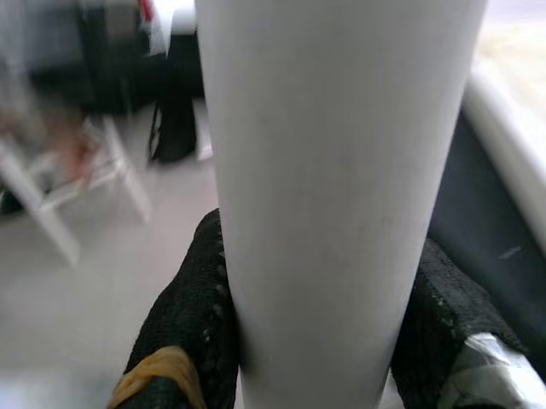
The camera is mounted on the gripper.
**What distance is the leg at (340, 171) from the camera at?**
0.048m

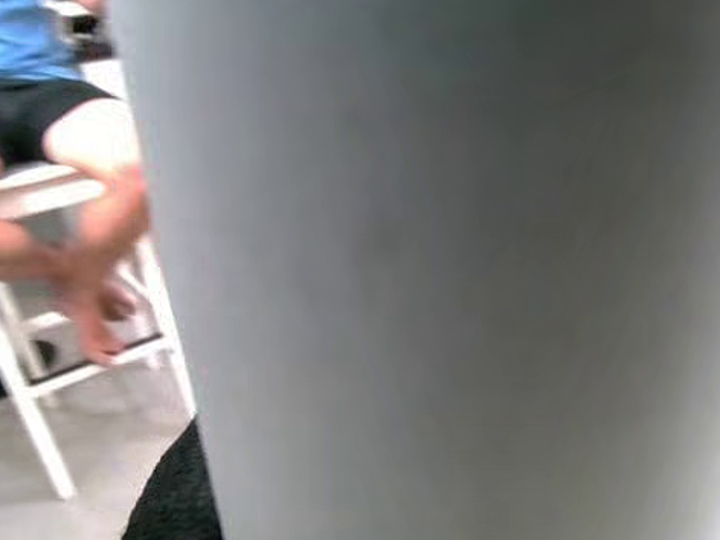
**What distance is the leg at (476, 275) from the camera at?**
0.044m

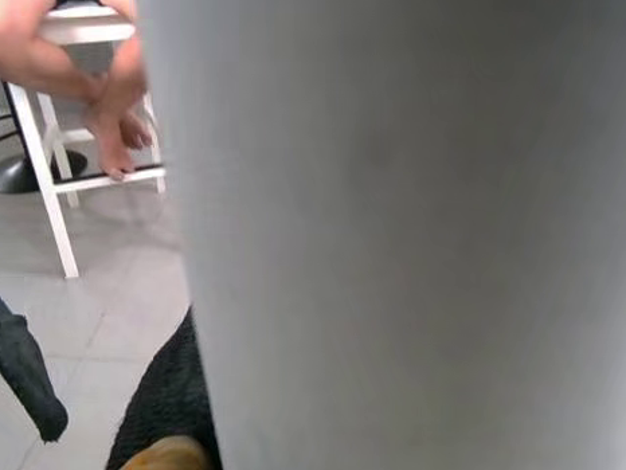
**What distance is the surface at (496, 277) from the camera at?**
0.048m

